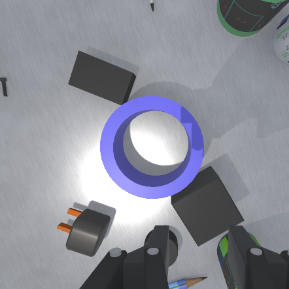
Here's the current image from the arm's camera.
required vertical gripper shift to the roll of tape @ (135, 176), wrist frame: Up by 0.3 cm.
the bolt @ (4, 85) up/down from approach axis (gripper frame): Up by 9.9 cm.
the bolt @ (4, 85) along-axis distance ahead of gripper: 15.5 cm.
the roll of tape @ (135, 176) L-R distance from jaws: Left by 5.8 cm.
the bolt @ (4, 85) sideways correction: Left by 20.1 cm.
